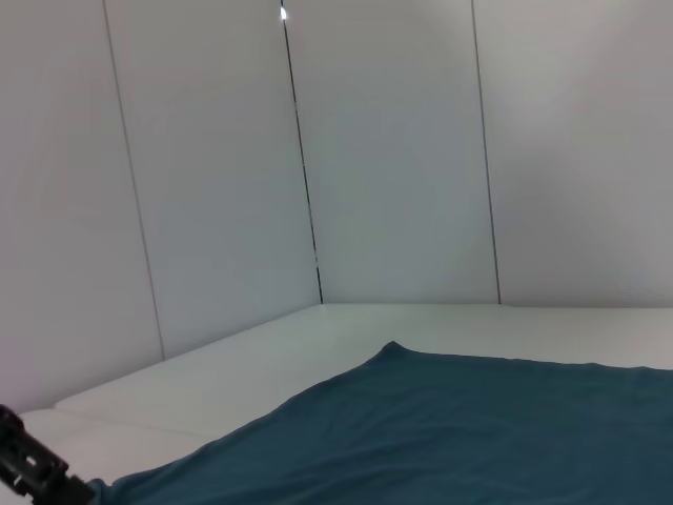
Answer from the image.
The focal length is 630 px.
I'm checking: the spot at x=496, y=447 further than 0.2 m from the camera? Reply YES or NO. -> YES.
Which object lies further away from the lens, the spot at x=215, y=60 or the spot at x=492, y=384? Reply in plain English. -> The spot at x=215, y=60.
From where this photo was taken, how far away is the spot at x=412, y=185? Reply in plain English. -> It's about 1.148 m away.
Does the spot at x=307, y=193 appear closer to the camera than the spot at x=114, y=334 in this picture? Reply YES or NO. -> NO.
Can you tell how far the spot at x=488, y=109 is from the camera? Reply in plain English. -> The depth is 1.037 m.
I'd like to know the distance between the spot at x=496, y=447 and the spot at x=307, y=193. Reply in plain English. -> Estimated: 0.849 m.
